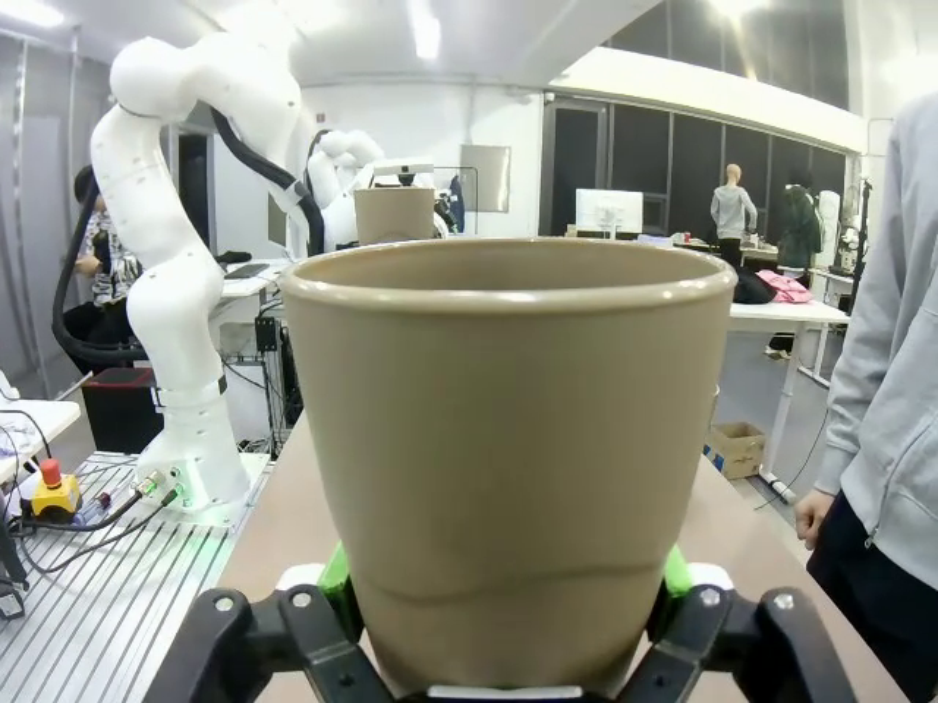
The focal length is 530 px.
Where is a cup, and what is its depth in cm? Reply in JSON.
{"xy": [509, 391], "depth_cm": 6.1}
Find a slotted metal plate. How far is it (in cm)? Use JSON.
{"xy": [93, 637], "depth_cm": 49.0}
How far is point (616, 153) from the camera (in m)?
5.346
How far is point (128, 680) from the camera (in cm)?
44.5
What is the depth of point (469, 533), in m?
0.071
